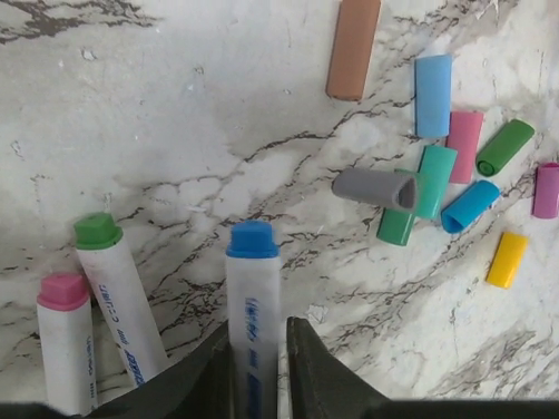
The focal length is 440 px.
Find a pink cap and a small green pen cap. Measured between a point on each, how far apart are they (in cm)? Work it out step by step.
Pink cap: pixel (464, 125), depth ≈ 18.5 cm
Small green pen cap: pixel (517, 133), depth ≈ 20.7 cm
Gap across the image ≈ 3.5 cm
Depth gap = 20.7 − 18.5 = 2.2 cm
Distance = √(gap across the image² + depth gap²) = √(3.5² + 2.2²) = 4.1 cm
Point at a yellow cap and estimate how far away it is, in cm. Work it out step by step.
Position in the image: (511, 247)
Edges: (498, 285), (517, 234)
Size in pixels = √((517 − 498)² + (285 − 234)²) = 54 px
Physical size ≈ 3.0 cm
Depth = focal length × physical size / size in pixels = 440 × 3.0 / 54 = 24.4 cm
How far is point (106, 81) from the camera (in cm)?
11.2
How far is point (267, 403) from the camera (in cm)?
12.1
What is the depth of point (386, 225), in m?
0.182
